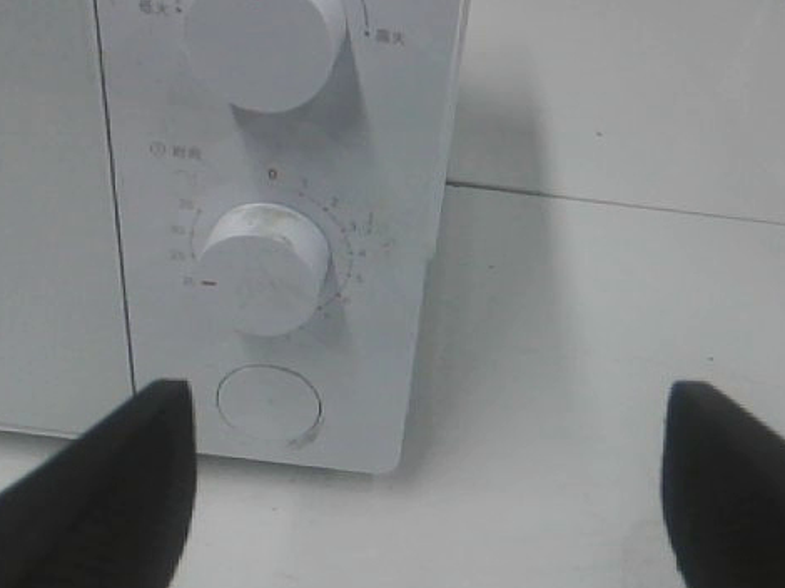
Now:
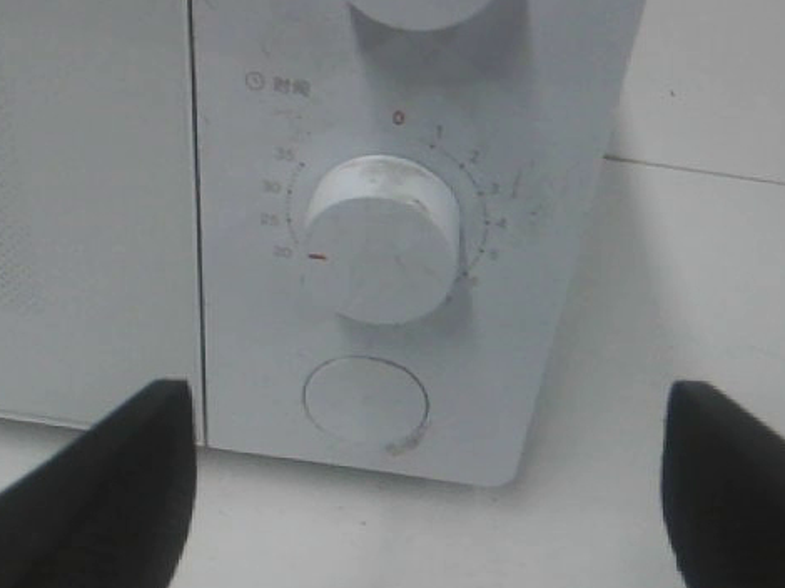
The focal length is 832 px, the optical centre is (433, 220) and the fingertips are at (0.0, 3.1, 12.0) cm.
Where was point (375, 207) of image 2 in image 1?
[251, 243]
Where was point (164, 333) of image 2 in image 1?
[98, 350]
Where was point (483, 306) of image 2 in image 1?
[355, 321]
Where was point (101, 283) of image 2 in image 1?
[44, 310]
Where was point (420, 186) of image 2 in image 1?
[289, 226]
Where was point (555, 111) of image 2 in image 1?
[392, 164]
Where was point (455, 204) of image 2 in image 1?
[322, 239]
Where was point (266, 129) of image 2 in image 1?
[169, 185]
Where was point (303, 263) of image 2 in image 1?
[198, 288]
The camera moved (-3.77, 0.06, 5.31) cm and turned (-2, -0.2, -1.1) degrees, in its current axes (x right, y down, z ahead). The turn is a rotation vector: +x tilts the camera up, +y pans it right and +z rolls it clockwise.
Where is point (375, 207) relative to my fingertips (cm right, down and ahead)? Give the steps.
In image 1: (251, 243)
Lens distortion: small
With the camera's turn undone = (251, 243) rotated by (2, 0.2, 1.1) degrees = (254, 210)
Shift in x = 254 - 375 = -121 px
Pixels from centre = 254 - 433 = -179 px
Depth = (focal length * move right - pixels from centre * move ahead) / shift = (832 * (-3.77) - (-179) * 5.31) / (-121) = (-3136.64 - (-950.49)) / (-121) = -2186.15 / (-121) = 18.1 cm
Right of the camera = (x - centre x) * depth / focal length = (375 - 433) * 18.1 / 832 = -1.3 cm
Down from the camera = (y - centre y) * depth / focal length = (207 - 220) * 18.1 / 832 = -0.3 cm
Offset = (right, down, depth) - fingertips = (-1.3, -0.3, 18.1) - (0.0, 3.1, 12.0) = (-1.3, -3.4, 6.1) cm
Between the fingers? no
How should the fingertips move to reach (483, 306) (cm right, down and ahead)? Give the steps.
In image 1: (355, 321)
Lens distortion: small
With the camera's turn undone = (355, 321) rotated by (2, 0.2, 1.1) degrees = (357, 290)
Shift in x = 357 - 483 = -126 px
Pixels from centre = 357 - 433 = -76 px
Depth = (focal length * move right - pixels from centre * move ahead) / shift = (832 * (-3.77) - (-76) * 5.31) / (-126) = (-3136.64 - (-403.56)) / (-126) = -2733.08 / (-126) = 21.7 cm
Right of the camera = (x - centre x) * depth / focal length = (483 - 433) * 21.7 / 832 = 1.3 cm
Down from the camera = (y - centre y) * depth / focal length = (306 - 220) * 21.7 / 832 = 2.2 cm
Offset = (right, down, depth) - fingertips = (1.3, 2.2, 21.7) - (0.0, 3.1, 12.0) = (1.3, -0.9, 9.7) cm
Between the fingers? no
